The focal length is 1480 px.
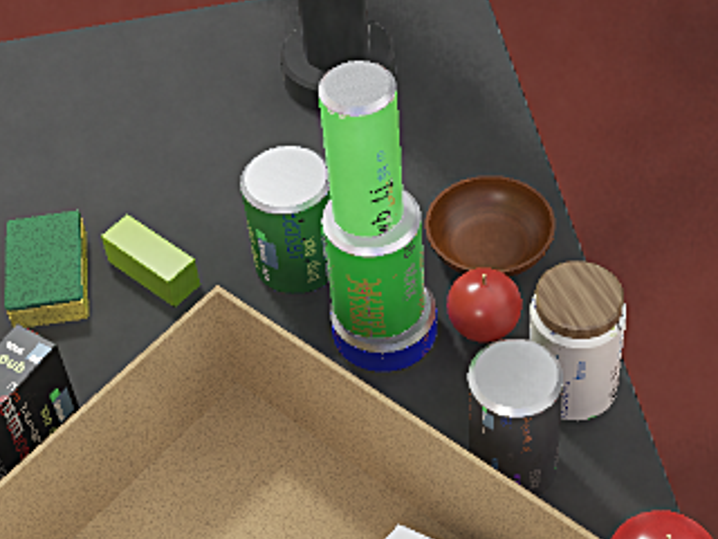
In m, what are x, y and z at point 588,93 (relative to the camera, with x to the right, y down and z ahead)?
(0.381, -0.292, 2.447)

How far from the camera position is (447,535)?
1088mm

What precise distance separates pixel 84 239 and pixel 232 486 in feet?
0.933

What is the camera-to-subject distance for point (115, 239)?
1249mm

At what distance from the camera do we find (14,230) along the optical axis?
4.163ft

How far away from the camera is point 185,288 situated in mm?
1240

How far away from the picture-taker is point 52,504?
3.481ft

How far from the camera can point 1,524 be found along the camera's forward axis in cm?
102.2

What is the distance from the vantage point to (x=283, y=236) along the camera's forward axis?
3.878 ft

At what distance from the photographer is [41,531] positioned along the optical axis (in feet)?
3.499

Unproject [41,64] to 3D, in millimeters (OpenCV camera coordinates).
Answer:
(-314, -203, 1448)

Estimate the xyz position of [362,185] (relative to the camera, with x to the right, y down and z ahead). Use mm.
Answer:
(2, -59, 1039)

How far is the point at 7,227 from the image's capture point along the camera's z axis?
127.1cm
